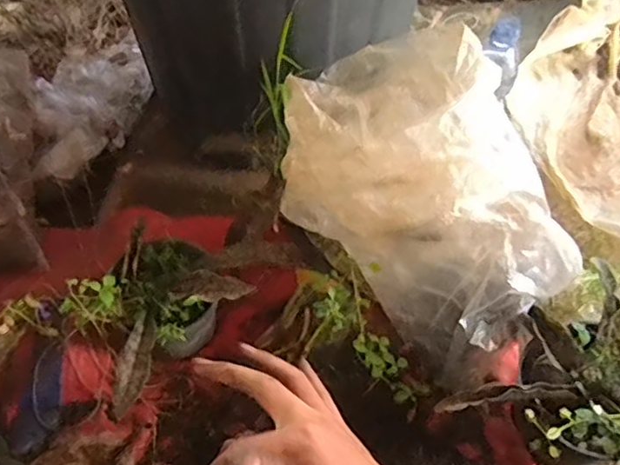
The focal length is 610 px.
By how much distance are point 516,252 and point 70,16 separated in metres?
0.931

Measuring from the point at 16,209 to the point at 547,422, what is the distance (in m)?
0.705

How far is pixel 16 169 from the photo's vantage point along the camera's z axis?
0.830 m

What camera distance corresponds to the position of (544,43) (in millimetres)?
1067

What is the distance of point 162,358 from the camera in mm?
744

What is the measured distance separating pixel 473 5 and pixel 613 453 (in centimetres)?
88.0

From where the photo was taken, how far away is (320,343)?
74.7 cm

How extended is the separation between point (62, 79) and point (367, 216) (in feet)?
2.070

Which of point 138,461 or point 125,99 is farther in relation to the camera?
point 125,99

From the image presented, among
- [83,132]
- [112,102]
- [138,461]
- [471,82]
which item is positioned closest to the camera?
[471,82]

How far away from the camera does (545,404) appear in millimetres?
601

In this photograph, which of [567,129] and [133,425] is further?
[567,129]

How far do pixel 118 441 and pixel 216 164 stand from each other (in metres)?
0.427

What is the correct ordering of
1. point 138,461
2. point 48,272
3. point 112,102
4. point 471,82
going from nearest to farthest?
point 471,82 < point 138,461 < point 48,272 < point 112,102

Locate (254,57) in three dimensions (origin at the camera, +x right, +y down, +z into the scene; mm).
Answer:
(-65, -197, 713)

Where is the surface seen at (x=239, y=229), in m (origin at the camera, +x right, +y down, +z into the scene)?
(-0.086, -0.003, 0.732)

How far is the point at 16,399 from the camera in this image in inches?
27.65

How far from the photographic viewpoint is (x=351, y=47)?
2.472ft

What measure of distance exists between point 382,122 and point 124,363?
1.268 feet

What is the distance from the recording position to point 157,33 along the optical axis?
30.13 inches

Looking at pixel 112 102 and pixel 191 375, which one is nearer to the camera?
pixel 191 375

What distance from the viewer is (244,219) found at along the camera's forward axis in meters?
0.732

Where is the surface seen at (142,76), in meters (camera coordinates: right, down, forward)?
(-0.272, -0.248, 0.996)
